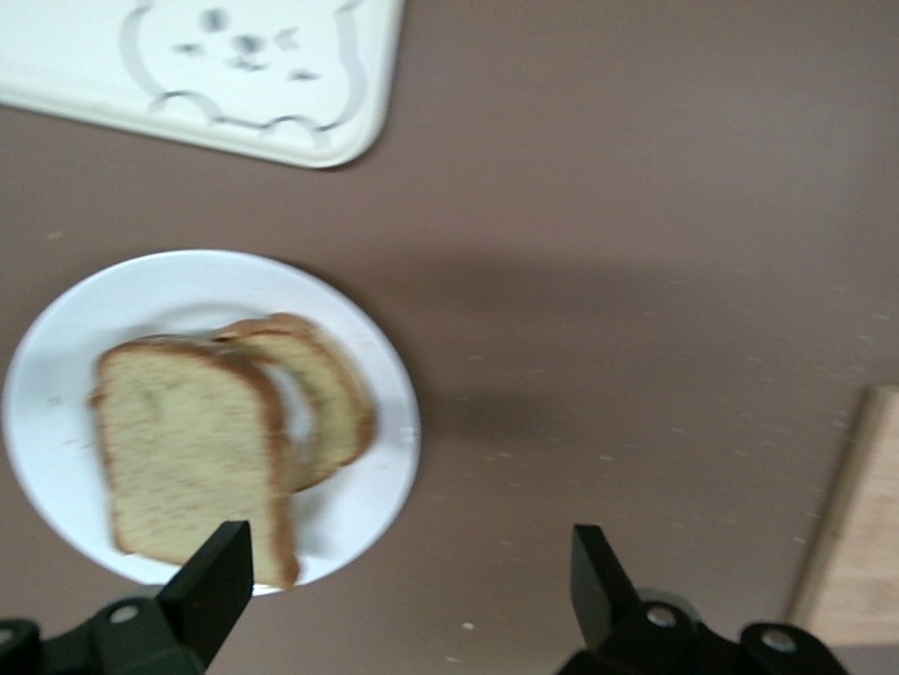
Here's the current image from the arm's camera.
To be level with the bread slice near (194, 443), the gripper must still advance 12.0 centimeters.
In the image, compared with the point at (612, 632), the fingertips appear higher.
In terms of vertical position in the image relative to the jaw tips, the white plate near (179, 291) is further up.
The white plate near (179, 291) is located 20.8 centimeters from the end effector's fingertips.
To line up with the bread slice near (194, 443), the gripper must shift left.
